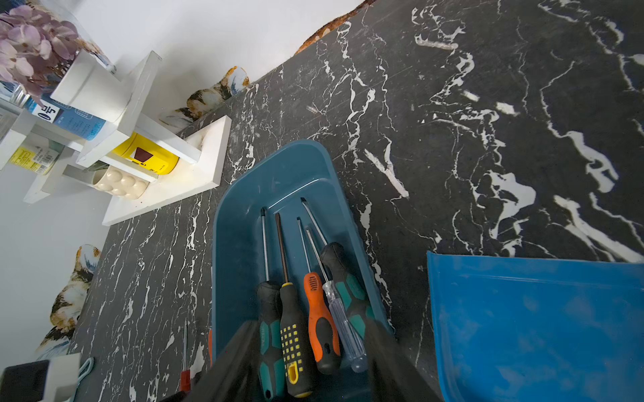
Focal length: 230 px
Say left or right: where is the dark-handled screwdriver located at <267, 302> relative to the gripper in the picture? left
Does the distance from the fingertips to the long screwdriver located at <323, 331>, in a straight line, come to more than 7 centimetres? Write 1 for yes and 0 for no. 1
Would a 25 centimetres advance of the gripper leave its fingertips short of the spot where they're even with the dark-handled screwdriver located at <267, 302>? Write 1 for yes and 0 for no. 0
